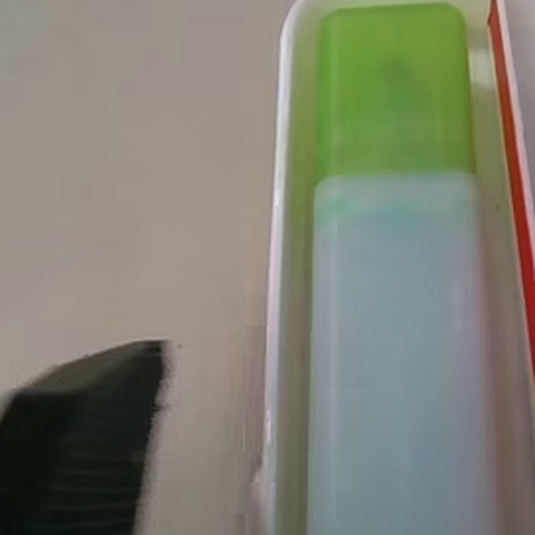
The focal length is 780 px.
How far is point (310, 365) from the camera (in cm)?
11.9
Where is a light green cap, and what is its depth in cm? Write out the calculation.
Pixel: (394, 73)
Edges: (319, 95), (468, 87)
Span in the image = sqrt((468 - 319)^2 + (95 - 87)^2) = 149 px
Real span ≈ 2.6 cm
Distance from the camera = focal length * real span / span in the image = 780 * 2.6 / 149 = 13.6 cm
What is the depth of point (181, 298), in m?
0.14
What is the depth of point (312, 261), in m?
0.13
